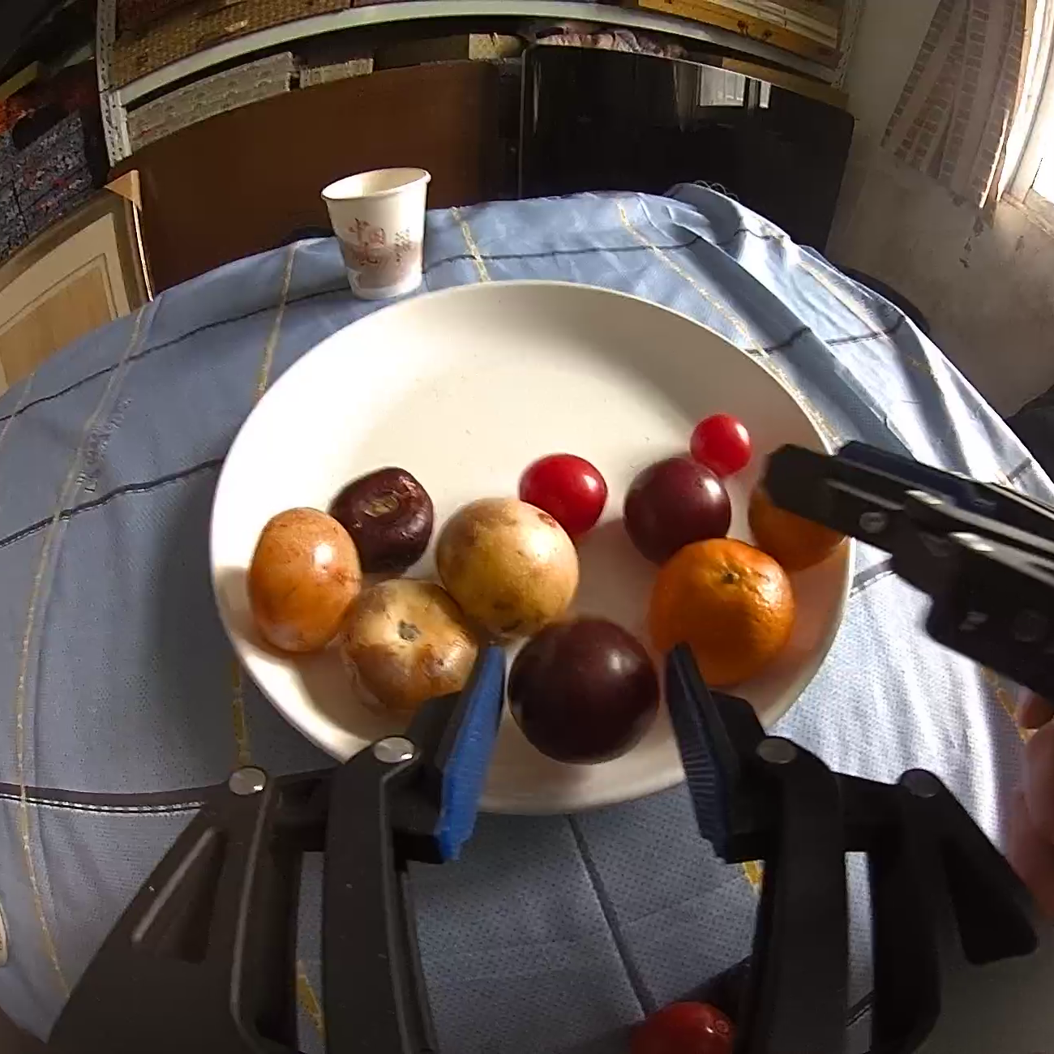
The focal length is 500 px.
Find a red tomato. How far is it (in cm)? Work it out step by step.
Location: (561, 485)
Edge pixels: (531, 463), (600, 514)
Size in pixels = sqrt((600 - 531)^2 + (514 - 463)^2) = 86 px
True size ≈ 3.1 cm
Distance from the camera = focal length * true size / size in pixels = 500 * 3.1 / 86 = 18.0 cm
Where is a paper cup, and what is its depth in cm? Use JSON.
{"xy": [377, 210], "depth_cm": 24.4}
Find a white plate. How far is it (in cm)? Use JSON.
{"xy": [453, 386], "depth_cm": 24.1}
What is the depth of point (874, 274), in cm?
119.6
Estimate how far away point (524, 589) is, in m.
0.14
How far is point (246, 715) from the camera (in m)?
0.14
